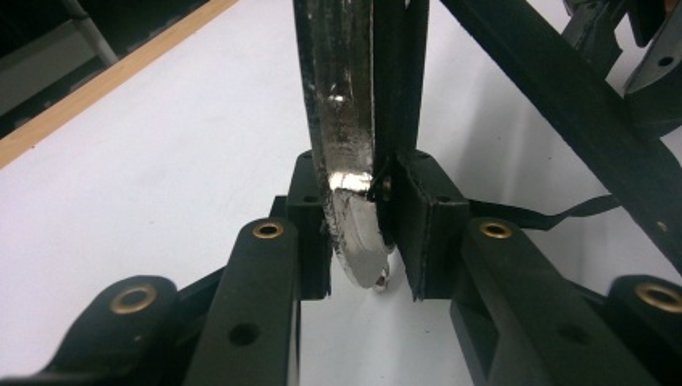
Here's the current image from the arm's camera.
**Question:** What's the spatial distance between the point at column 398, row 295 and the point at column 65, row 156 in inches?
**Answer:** 11.2 in

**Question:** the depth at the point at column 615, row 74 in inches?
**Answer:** 9.4 in from the camera.

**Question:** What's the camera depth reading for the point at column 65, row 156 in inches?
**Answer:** Somewhere near 11.0 in.

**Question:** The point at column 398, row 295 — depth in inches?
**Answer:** Depth: 6.2 in.

